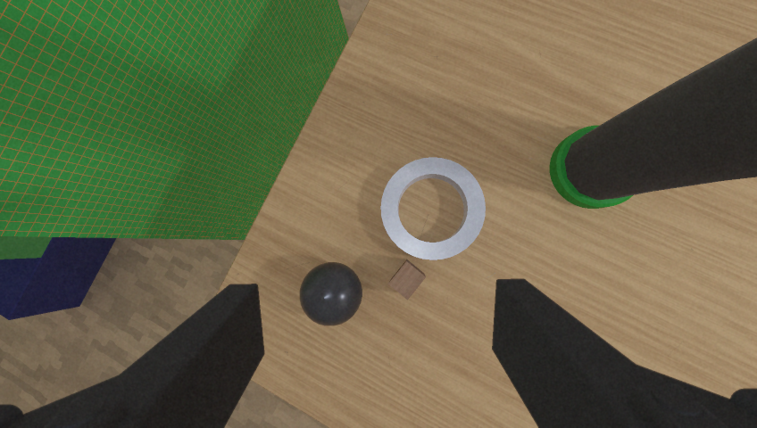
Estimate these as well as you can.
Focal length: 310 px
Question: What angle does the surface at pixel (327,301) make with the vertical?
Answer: 81°

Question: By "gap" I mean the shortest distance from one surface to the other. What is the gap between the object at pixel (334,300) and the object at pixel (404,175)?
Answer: 54mm

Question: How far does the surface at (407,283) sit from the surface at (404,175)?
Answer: 118mm

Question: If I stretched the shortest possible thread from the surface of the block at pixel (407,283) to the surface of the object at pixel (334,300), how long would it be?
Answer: 30mm

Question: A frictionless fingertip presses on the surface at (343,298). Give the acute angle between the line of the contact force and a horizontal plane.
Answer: 55°

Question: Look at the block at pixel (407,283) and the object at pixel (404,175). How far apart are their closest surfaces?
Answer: 7mm

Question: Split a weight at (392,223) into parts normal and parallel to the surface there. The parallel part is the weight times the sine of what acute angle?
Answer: 0°

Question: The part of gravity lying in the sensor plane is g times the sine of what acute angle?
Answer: 8°

